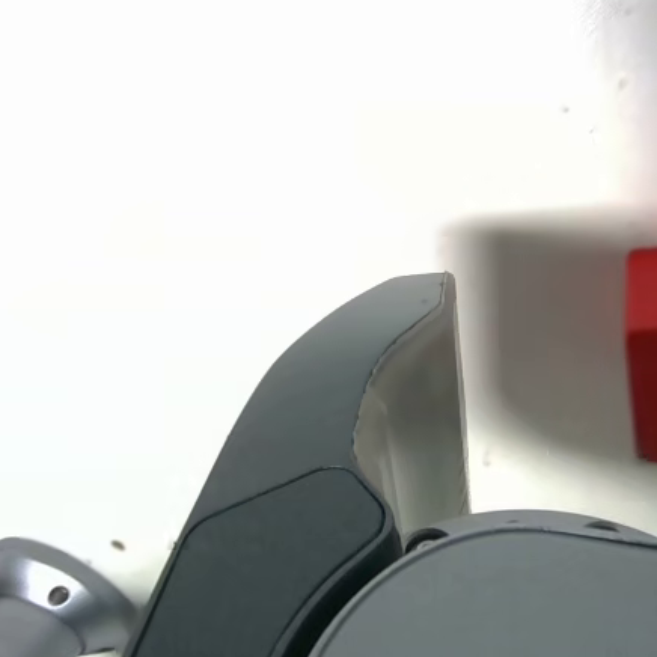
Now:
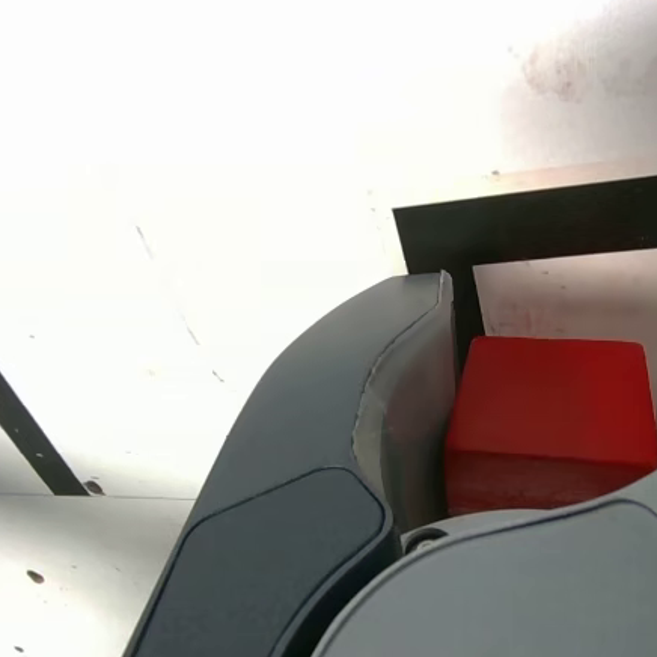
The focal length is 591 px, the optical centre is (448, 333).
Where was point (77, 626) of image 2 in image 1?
out of view
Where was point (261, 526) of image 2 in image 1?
on the gripper
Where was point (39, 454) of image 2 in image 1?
out of view
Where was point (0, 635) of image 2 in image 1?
out of view
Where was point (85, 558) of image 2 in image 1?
out of view
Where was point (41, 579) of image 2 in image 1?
out of view
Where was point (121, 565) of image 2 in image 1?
out of view
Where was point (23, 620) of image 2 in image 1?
out of view
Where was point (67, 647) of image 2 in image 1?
out of view
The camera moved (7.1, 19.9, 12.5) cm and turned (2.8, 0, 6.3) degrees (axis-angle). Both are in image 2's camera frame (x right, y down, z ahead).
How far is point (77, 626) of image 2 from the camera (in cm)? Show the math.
Match in image 1: out of view, so can't triangulate
Estimated depth: about 32.5 cm
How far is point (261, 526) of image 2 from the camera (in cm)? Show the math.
Match in image 1: it moves with the camera, so can't triangulate
Estimated depth: about 6.9 cm
